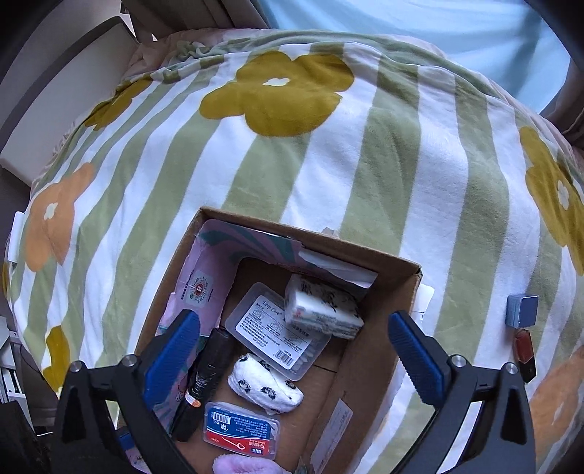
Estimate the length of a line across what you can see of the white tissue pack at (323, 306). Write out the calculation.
Actual span: about 3.9 cm
Edge pixels: (318, 331), (329, 286)
Span in the image = sqrt((329 - 318)^2 + (331 - 286)^2) = 46 px
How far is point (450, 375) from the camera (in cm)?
5.8
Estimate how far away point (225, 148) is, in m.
0.264
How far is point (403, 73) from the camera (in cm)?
26.3
